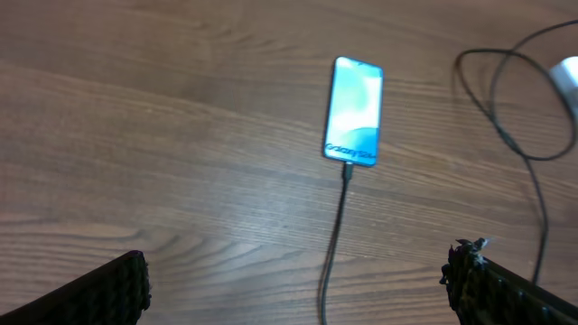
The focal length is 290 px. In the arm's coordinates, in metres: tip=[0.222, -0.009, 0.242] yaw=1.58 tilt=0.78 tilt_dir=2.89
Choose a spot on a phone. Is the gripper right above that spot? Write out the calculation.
Phone: at (352, 135)
Going straight down, the gripper lands at: (232, 254)
Gap right in the image ≈ 0.148 m
Gap up in the image ≈ 0.156 m
Image right, in the arm's axes = (cos(yaw), sin(yaw)) = (cos(1.58), sin(1.58)) = (-0.009, 1.000)
Image up, in the arm's axes = (-sin(yaw), cos(yaw)) = (-1.000, -0.009)
Move = gap right × image right + gap up × image up = 0.148 × (-0.009, 1.000) + 0.156 × (-1.000, -0.009) = (-0.157, 0.147) m
New position = tip + move = (0.222, -0.009) + (-0.157, 0.147) = (0.065, 0.138) m
Length of the move = √((-0.157)² + 0.147²) = 0.215 m
Lined up (within 0.02 m)? 0.215 ≥ 0.02, so no
